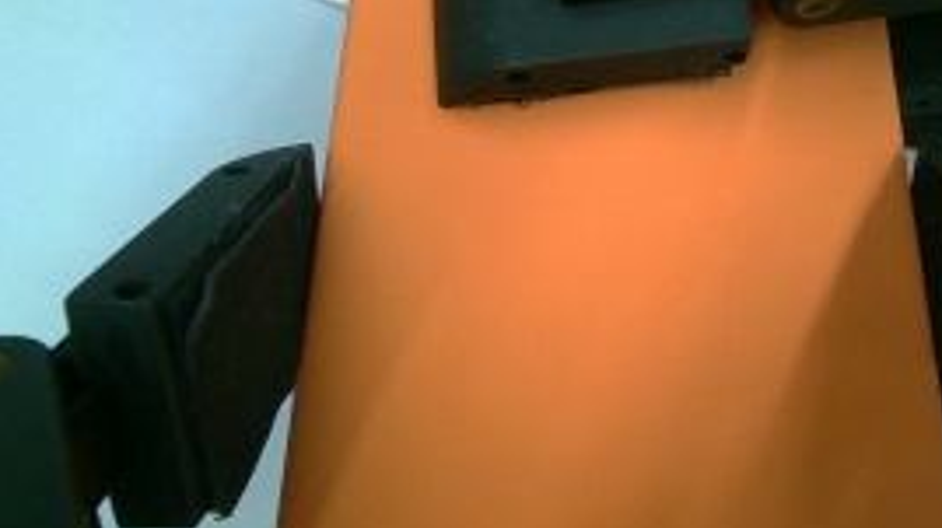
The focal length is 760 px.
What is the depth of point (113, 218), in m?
0.22
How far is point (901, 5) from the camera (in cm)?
9.5
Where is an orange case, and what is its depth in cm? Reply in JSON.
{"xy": [618, 424], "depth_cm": 7.9}
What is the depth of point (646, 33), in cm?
8.5
